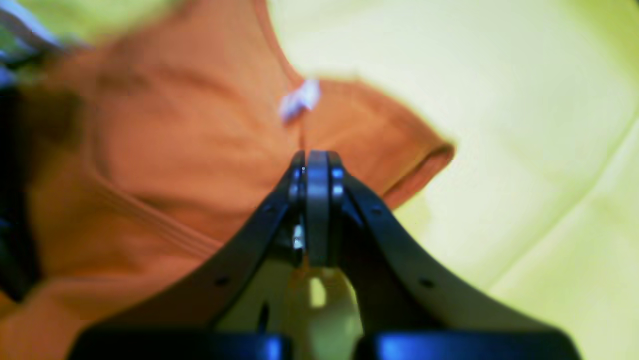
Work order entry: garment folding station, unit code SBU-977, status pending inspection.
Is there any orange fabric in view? Yes, there is orange fabric in view.
depth check: the tag at (299, 100) vs the spot at (305, 309), which is farther The farther one is the tag at (299, 100).
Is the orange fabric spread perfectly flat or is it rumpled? Rumpled, with folds
If you measured straight from the spot at (526, 264) to the tag at (299, 100) with a ruler, what would you get? No need to be exact. Somewhere around 7 in.
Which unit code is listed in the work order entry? SBU-977
Which of these two is further from the camera: the spot at (525, 48), the spot at (578, 232)? The more distant is the spot at (525, 48).
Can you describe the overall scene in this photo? A dark two-fingered gripper reaches in from the bottom edge towards a piece of orange fabric with a small whitish tag-like piece on it. The fabric lies on a pale yellow-green surface, and the image is rather blurry.
